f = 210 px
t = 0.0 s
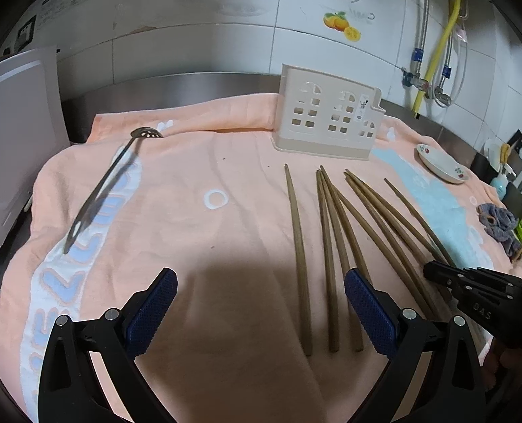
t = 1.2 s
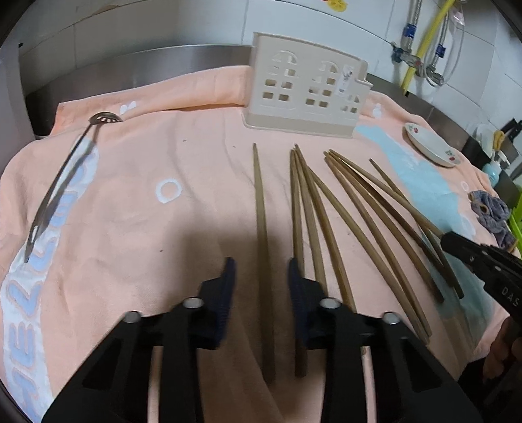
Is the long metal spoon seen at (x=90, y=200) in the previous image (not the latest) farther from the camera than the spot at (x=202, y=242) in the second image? yes
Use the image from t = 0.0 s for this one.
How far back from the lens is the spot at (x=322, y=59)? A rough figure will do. 14in
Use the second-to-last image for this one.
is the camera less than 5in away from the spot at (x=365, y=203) no
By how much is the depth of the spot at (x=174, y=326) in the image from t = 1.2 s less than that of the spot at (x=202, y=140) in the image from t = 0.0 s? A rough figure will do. 10in
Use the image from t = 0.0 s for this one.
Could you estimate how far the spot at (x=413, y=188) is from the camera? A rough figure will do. 12in
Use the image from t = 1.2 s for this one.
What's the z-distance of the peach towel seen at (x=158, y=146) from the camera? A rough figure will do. 9in
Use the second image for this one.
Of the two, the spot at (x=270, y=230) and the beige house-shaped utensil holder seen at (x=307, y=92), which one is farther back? the beige house-shaped utensil holder seen at (x=307, y=92)
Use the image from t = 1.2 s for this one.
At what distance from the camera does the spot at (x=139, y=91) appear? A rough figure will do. 11in
